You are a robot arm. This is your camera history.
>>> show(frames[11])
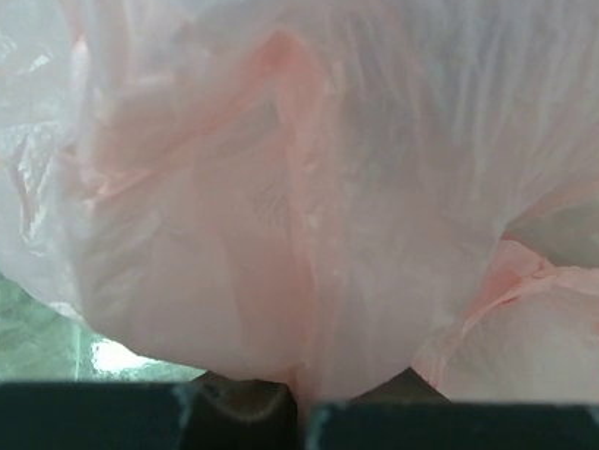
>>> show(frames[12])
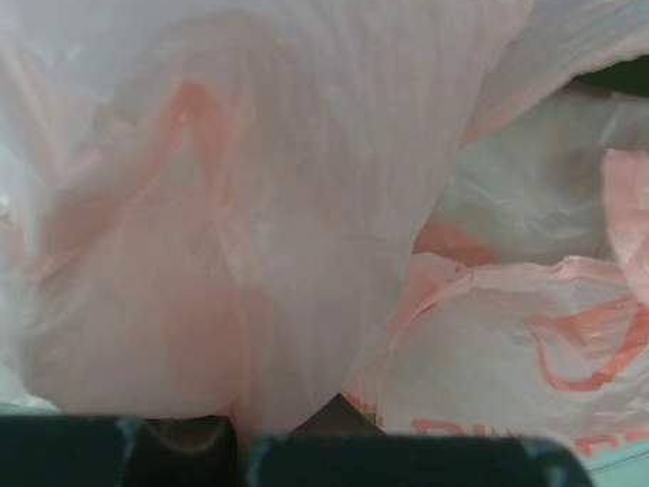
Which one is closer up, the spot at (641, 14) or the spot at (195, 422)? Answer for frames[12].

Of the two, the spot at (641, 14) and the spot at (195, 422), the one nearest the camera is the spot at (195, 422).

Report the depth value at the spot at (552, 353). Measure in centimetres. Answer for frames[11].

The distance between the lens and the spot at (552, 353) is 27.0 cm.

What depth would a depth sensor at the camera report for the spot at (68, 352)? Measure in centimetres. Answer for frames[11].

From the lens, the spot at (68, 352) is about 26.7 cm away.

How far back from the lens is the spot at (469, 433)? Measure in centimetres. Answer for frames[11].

The spot at (469, 433) lies at roughly 3.2 cm from the camera.

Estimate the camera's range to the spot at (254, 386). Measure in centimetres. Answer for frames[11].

The camera depth at the spot at (254, 386) is 8.0 cm.

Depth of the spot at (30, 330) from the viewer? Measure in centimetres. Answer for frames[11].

The range from the camera to the spot at (30, 330) is 26.6 cm.

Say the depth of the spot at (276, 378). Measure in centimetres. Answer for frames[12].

Looking through the camera, the spot at (276, 378) is about 9.7 cm away.

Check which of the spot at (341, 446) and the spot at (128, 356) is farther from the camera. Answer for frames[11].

Ranking the spot at (341, 446) and the spot at (128, 356) by depth, the farther comes out as the spot at (128, 356).

